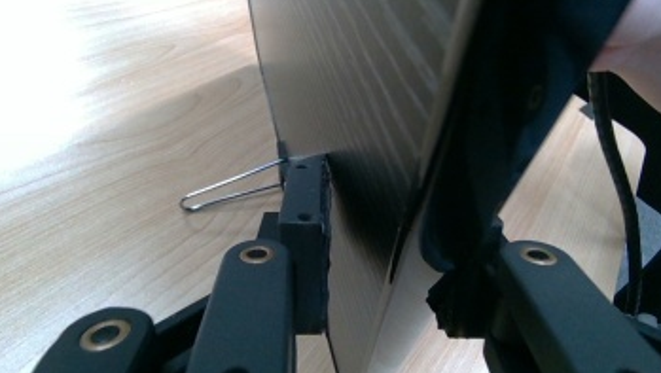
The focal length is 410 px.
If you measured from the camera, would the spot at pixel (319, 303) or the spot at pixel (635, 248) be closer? the spot at pixel (319, 303)
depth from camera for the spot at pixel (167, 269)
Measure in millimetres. about 232 millimeters
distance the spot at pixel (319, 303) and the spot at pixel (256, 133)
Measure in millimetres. about 251 millimeters
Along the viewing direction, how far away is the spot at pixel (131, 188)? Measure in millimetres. about 258 millimeters
